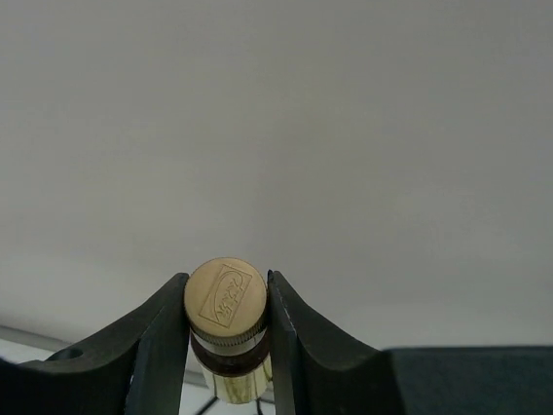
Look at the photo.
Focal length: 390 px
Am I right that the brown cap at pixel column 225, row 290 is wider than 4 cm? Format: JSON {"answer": false}
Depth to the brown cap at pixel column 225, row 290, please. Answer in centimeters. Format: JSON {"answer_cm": 12.5}
